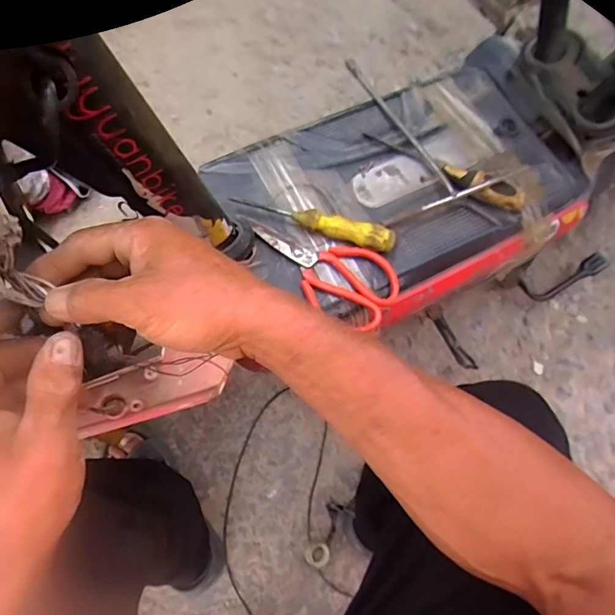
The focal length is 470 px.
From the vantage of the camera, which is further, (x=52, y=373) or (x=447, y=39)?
(x=447, y=39)

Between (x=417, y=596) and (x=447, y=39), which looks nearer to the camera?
(x=417, y=596)

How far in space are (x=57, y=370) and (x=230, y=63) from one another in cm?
108.6

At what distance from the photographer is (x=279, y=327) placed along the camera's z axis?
258mm

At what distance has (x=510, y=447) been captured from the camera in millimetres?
267

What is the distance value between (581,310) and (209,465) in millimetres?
806

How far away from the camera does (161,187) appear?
383 millimetres

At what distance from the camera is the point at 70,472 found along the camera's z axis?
24.2cm

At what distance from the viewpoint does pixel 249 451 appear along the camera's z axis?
827mm

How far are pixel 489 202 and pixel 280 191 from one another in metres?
0.26

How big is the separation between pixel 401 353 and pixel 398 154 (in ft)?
1.37

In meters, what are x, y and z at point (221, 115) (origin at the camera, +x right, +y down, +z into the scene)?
(-0.201, -0.449, 1.091)

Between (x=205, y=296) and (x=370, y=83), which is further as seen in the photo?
(x=370, y=83)

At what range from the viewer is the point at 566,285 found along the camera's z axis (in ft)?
3.25

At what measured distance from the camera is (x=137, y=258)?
264mm

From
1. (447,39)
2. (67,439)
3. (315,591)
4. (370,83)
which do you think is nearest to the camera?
(67,439)

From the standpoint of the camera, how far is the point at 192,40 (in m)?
1.14

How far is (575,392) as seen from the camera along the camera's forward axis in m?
0.88

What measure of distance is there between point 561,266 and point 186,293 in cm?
98.0

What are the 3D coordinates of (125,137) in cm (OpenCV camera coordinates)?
(-12.7, -11.8, 32.4)

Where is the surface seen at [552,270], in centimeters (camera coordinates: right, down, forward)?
(52.5, -7.9, 99.9)

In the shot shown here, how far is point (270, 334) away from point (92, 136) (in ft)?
0.61

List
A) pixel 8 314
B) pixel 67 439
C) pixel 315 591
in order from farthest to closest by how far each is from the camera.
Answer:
pixel 315 591 > pixel 8 314 > pixel 67 439
